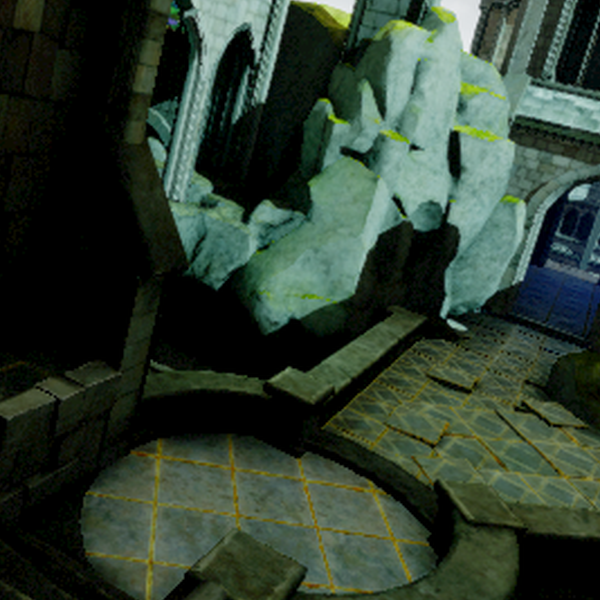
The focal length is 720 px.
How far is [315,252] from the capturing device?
18.0 metres

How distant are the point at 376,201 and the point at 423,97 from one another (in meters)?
3.04

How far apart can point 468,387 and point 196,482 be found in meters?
8.00

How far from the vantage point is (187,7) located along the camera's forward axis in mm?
17162

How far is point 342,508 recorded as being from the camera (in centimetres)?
1111

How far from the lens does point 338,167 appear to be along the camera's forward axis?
18242mm

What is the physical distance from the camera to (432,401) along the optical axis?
15.8 m

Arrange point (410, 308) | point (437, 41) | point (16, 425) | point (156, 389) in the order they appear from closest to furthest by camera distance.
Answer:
point (16, 425) → point (156, 389) → point (437, 41) → point (410, 308)

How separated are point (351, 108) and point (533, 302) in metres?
12.0

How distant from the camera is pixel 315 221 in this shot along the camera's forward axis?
18124 mm

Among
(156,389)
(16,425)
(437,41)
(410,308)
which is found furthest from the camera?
(410,308)

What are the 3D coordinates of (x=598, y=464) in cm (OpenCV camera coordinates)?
(578, 310, 1474)

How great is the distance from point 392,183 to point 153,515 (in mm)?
11252

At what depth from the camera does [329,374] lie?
13.8 metres

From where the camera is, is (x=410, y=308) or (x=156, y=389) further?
(x=410, y=308)

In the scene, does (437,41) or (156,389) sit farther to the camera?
(437,41)

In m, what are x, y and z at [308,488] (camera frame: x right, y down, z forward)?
(0.11, 2.81, 11.37)

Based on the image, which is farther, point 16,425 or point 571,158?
point 571,158

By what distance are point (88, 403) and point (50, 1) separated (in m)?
4.98

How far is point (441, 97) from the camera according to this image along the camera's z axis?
1878 centimetres

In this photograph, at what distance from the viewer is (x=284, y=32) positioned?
21.6 m

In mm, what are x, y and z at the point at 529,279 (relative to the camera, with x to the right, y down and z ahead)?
(9369, -974, 30152)

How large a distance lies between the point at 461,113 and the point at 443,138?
0.96m
